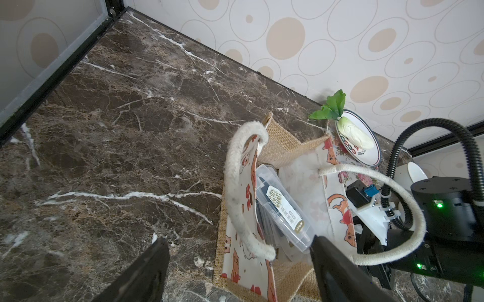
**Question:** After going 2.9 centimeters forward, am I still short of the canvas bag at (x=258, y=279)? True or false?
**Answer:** True

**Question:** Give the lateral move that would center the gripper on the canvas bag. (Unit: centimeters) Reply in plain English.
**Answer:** Maybe 1.9 centimeters to the right.

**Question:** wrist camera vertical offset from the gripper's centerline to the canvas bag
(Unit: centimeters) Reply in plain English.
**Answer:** About 10.9 centimeters down.

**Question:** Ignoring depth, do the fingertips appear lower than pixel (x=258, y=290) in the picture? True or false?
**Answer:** False.

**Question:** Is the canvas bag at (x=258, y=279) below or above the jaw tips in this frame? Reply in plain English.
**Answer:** The canvas bag at (x=258, y=279) appears below the jaw tips in the frame.

